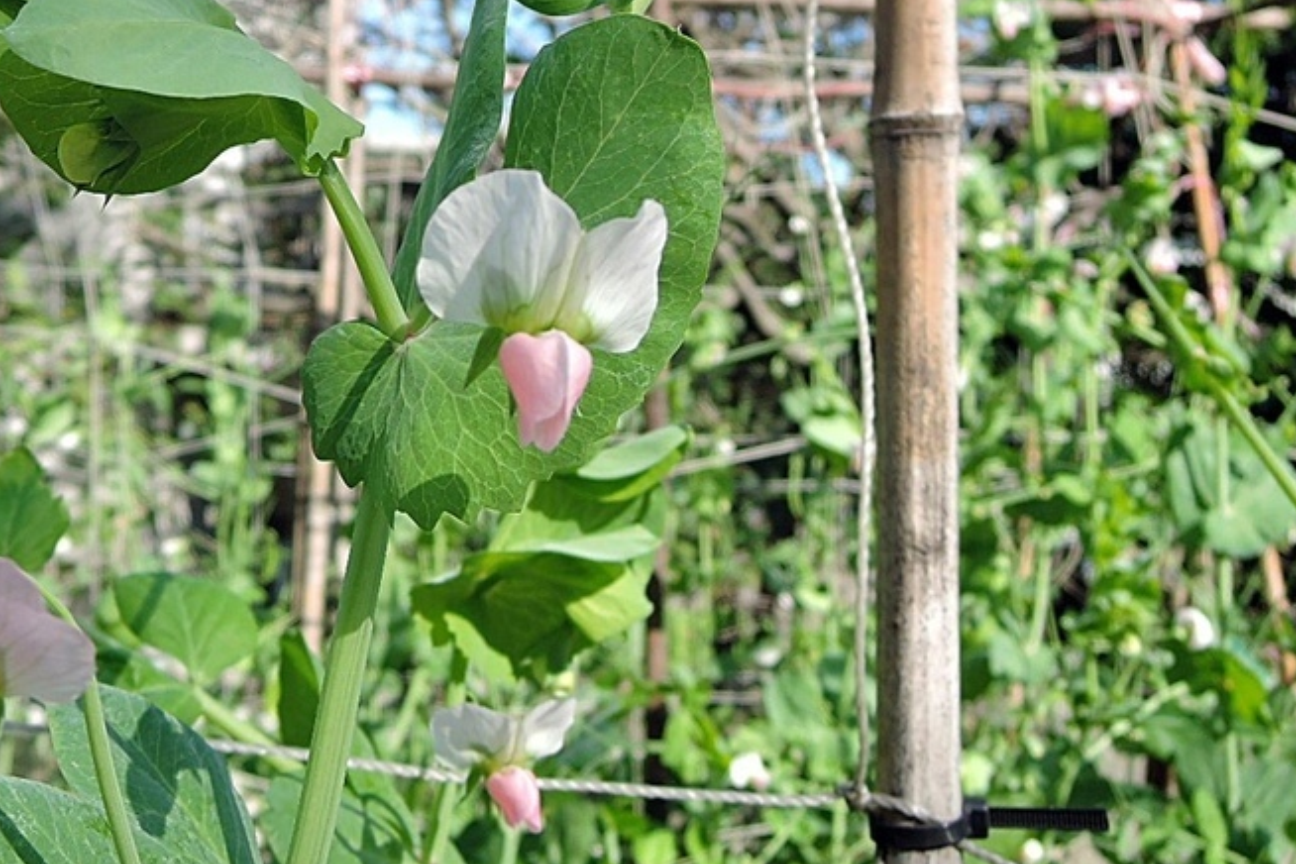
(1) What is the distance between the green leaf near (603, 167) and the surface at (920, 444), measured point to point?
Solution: About 5.5 in.
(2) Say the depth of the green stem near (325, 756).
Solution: About 9.9 in.
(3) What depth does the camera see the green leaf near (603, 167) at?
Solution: About 9.5 in.
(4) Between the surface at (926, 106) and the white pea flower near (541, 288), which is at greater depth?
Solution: The surface at (926, 106).
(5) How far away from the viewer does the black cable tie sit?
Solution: About 13.7 in.
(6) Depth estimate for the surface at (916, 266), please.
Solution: About 14.0 in.
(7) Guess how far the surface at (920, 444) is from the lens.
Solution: About 14.0 in.
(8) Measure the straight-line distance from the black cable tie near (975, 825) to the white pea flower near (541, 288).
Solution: About 7.0 in.
